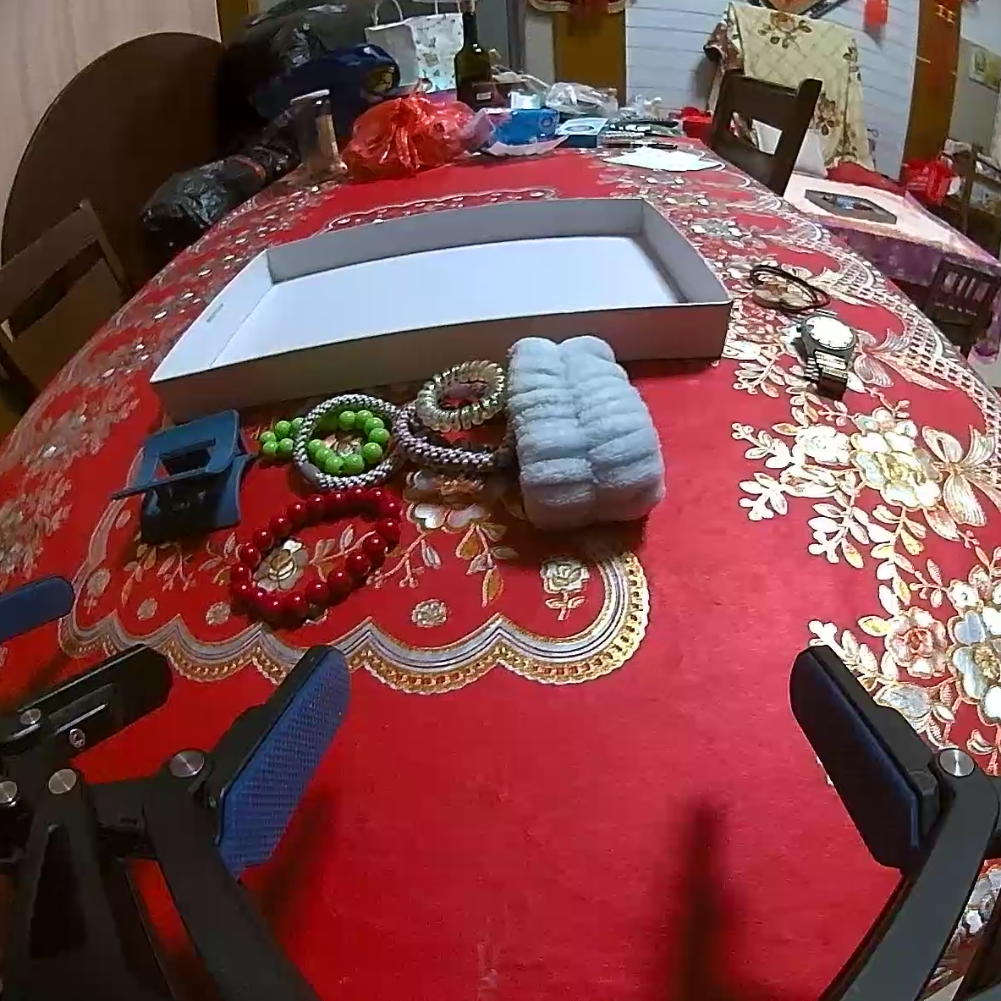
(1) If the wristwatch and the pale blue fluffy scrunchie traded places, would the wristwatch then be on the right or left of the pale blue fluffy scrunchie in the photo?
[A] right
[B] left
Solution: B
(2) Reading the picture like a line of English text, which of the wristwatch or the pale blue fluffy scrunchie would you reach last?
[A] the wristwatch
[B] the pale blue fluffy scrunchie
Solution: A
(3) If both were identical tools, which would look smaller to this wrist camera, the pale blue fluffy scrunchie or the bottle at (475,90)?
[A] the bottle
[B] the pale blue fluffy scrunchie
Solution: A
